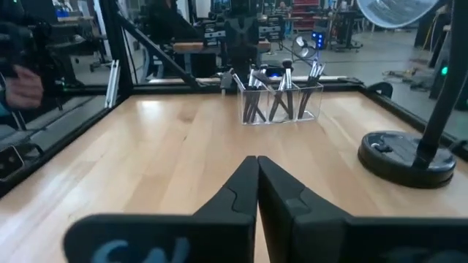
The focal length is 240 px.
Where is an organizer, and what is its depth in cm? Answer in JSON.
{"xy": [265, 112], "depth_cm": 53.8}
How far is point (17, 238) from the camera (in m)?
0.266
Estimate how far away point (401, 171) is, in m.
0.340
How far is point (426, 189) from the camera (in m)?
0.332
